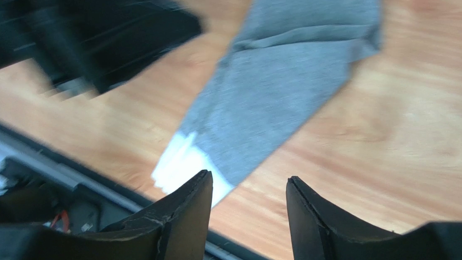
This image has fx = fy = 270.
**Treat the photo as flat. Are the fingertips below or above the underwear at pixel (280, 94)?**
In the photo, the fingertips are below the underwear at pixel (280, 94).

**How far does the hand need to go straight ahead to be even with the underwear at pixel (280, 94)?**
Estimated 11.4 cm.

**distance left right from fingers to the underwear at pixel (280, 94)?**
Estimate: 2.9 cm to the right.

